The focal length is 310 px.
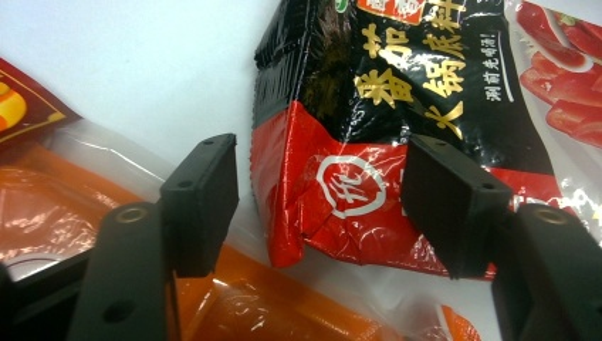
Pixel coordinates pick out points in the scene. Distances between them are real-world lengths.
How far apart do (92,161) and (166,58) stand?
53mm

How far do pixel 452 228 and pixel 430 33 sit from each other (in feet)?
0.35

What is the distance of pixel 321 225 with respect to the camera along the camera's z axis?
0.09 meters

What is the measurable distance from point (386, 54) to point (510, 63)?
5.4cm

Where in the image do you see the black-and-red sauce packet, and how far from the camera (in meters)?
(368, 127), 0.120 meters

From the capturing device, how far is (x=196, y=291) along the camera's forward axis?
0.306 feet

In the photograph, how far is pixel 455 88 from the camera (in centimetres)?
13.0

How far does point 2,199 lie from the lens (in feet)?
0.29

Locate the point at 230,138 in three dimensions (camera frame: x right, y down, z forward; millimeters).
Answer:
(-22, -10, 96)

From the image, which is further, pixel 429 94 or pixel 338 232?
pixel 429 94

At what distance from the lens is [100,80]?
0.12 meters

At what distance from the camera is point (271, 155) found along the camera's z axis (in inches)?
3.96

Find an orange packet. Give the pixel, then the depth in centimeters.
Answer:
[284, 306], 9.7 centimeters

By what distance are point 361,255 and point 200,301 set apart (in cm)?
5.0

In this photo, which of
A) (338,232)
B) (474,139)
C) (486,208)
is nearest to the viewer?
(486,208)

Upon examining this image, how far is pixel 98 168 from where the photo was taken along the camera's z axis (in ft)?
0.37

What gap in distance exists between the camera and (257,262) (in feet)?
0.36

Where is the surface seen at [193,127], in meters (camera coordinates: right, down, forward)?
(-0.044, -0.018, 0.126)

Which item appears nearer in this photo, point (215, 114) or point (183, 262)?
point (183, 262)
